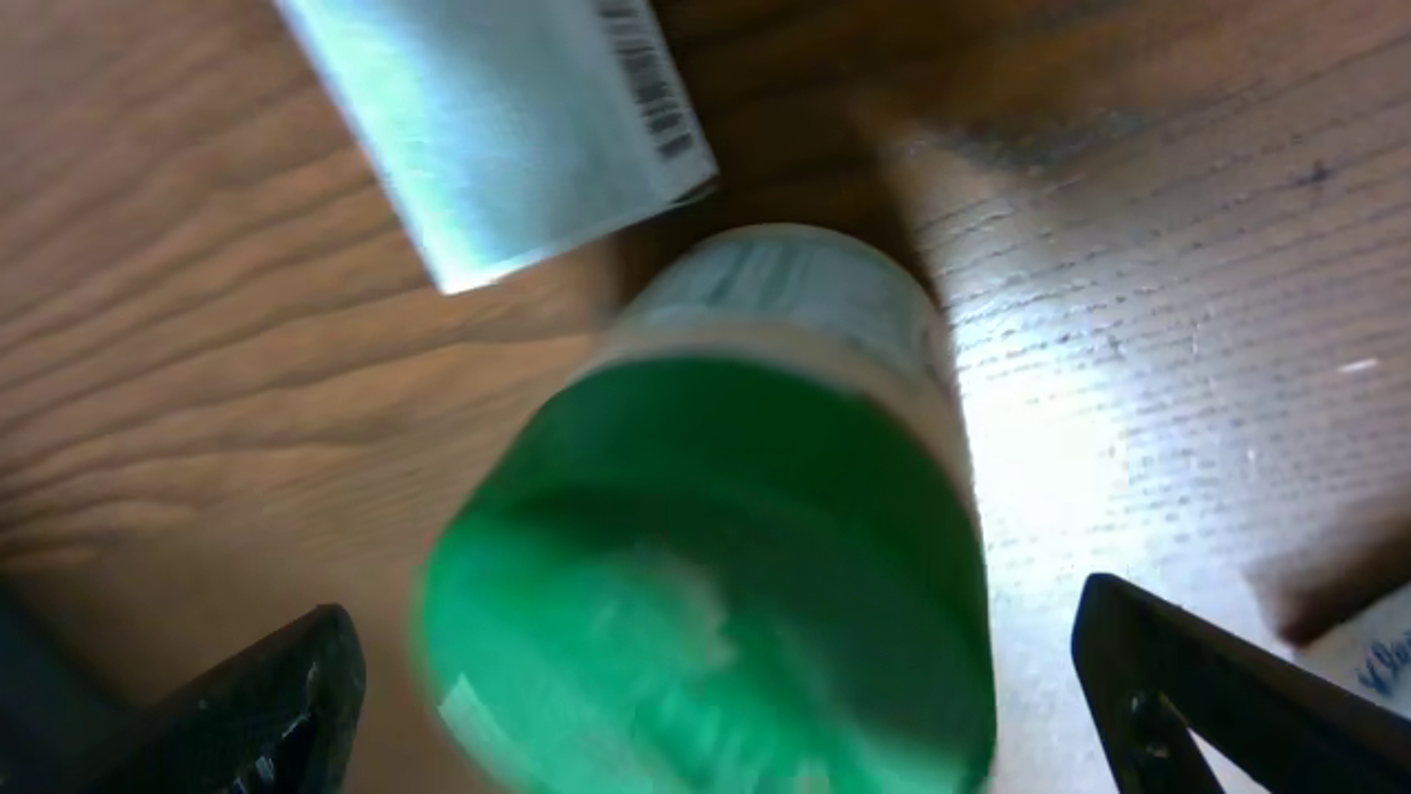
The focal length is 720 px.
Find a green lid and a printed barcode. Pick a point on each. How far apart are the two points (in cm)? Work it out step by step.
Green lid: pixel (702, 607), depth ≈ 6.9 cm
Printed barcode: pixel (633, 43), depth ≈ 11.0 cm
Offset across the image ≈ 7.6 cm
Depth offset = 11.0 - 6.9 = 4.1 cm
Straight-line distance = √(offset across the image² + depth offset²) = √(7.6² + 4.1²) = 8.6 cm
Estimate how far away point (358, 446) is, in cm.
19.1
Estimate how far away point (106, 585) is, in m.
0.254
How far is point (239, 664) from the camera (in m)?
0.074
